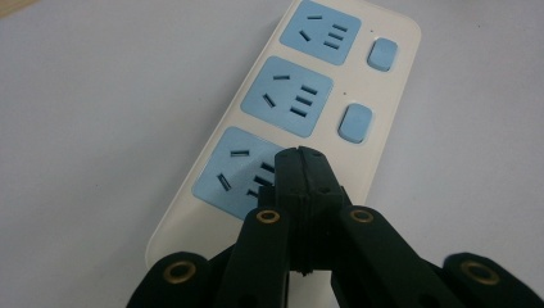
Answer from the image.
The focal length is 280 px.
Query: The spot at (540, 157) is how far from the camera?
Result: 5.9 in
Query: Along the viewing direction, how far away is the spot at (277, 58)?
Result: 5.3 in
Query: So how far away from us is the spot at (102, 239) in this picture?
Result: 5.2 in
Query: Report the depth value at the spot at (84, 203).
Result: 5.4 in
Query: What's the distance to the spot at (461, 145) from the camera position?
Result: 6.0 in
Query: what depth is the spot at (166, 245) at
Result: 4.1 in
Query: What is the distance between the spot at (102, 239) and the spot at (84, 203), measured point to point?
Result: 0.8 in
